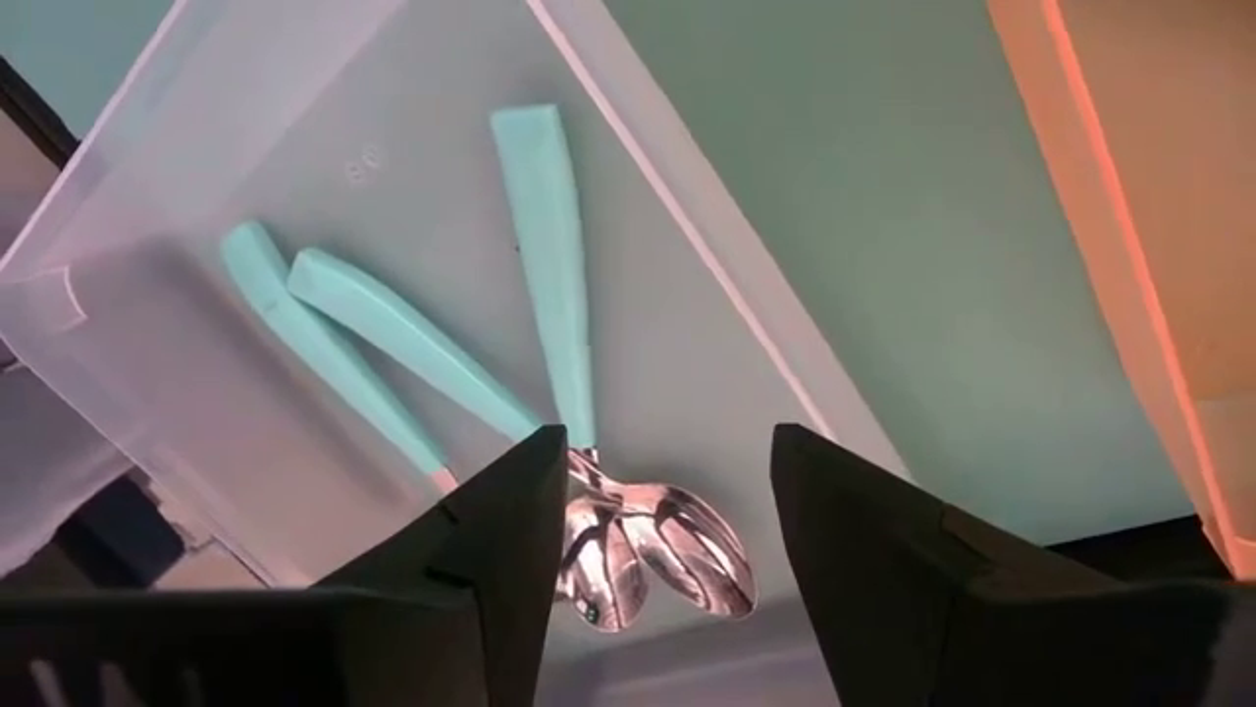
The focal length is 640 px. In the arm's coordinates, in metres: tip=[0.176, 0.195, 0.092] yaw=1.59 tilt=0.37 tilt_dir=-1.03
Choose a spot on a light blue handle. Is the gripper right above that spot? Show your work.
Light blue handle: pixel (530, 136)
Going straight down, the gripper lands at: (762, 268)
Offset right in the picture ≈ -0.064 m
Offset up in the picture ≈ 0.034 m
Picture right, in the arm's axes = (cos(yaw), sin(yaw)) = (cos(1.59), sin(1.59)) = (-0.019, 1.000)
Picture up, in the arm's axes = (-sin(yaw), cos(yaw)) = (-1.000, -0.019)
Move = offset right * picture right + offset up * picture up = -0.064 * (-0.019, 1.000) + 0.034 * (-1.000, -0.019) = (-0.033, -0.065) m
New position = tip + move = (0.176, 0.195) + (-0.033, -0.065) = (0.143, 0.130) m
Distance to move = sqrt((-0.033)^2 + (-0.065)^2) = 0.073 m
Lined up (within 0.02 m)? 0.073 >= 0.02, so no
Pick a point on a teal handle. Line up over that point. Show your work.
Teal handle: pixel (328, 283)
Going straight down, the gripper lands at: (762, 268)
Offset right in the picture ≈ -0.135 m
Offset up in the picture ≈ -0.014 m
Picture right, in the arm's axes = (cos(yaw), sin(yaw)) = (cos(1.59), sin(1.59)) = (-0.019, 1.000)
Picture up, in the arm's axes = (-sin(yaw), cos(yaw)) = (-1.000, -0.019)
Move = offset right * picture right + offset up * picture up = -0.135 * (-0.019, 1.000) + (-0.014) * (-1.000, -0.019) = (0.017, -0.135) m
New position = tip + move = (0.176, 0.195) + (0.017, -0.135) = (0.193, 0.060) m
Distance to move = sqrt(0.017^2 + (-0.135)^2) = 0.136 m
Lined up to begin with (within 0.02 m)? 0.136 >= 0.02, so no
